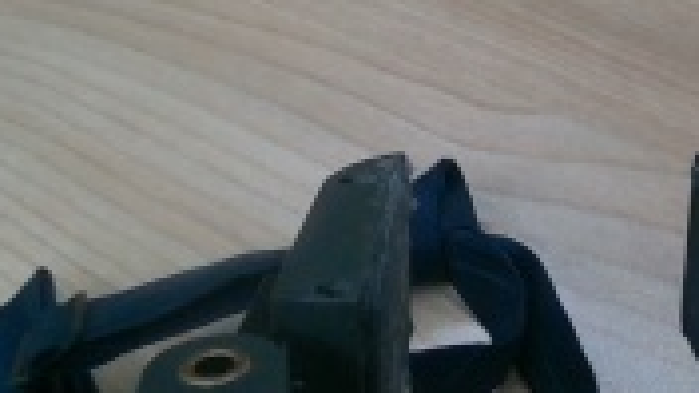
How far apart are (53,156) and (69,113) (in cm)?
1.3

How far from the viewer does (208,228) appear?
17.9 centimetres

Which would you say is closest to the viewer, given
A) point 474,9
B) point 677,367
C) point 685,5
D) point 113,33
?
point 677,367

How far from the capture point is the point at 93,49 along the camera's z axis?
0.228 meters

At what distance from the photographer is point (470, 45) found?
18.2cm

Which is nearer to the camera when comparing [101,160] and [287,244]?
[287,244]

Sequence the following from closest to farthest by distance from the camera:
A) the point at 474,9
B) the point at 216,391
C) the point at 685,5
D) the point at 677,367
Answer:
1. the point at 216,391
2. the point at 677,367
3. the point at 685,5
4. the point at 474,9

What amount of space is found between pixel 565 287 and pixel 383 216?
0.212 feet

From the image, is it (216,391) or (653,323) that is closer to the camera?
(216,391)

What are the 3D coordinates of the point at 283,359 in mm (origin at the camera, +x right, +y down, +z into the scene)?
(-5, 13, 71)

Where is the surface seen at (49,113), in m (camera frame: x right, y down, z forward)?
(-0.070, -0.020, 0.219)

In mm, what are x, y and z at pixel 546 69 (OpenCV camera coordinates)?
(40, -26, 171)

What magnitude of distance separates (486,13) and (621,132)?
0.046 metres

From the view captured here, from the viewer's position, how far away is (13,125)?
0.222m

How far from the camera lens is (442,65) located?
0.182 m

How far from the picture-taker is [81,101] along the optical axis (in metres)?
0.218

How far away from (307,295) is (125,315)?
0.085m

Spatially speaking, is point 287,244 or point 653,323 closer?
point 653,323

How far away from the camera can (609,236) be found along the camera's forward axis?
0.145 meters

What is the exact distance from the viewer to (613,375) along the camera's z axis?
0.131 m

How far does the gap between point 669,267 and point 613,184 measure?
0.065 feet

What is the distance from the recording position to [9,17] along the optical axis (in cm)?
25.1
